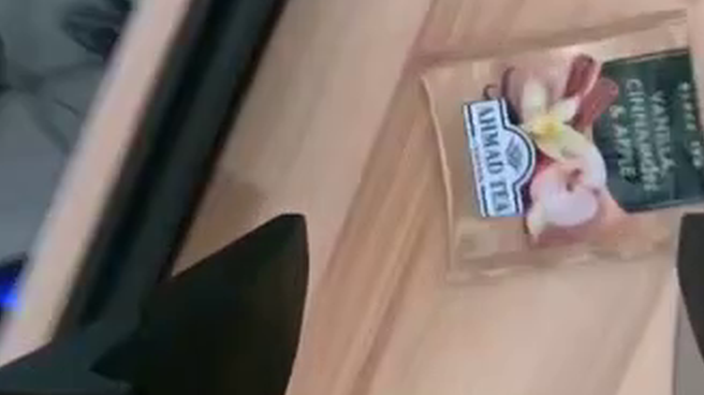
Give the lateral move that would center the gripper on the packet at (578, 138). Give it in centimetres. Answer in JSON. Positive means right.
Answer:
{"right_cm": 3.0}
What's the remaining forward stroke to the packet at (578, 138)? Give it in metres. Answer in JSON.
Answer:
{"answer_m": 0.085}
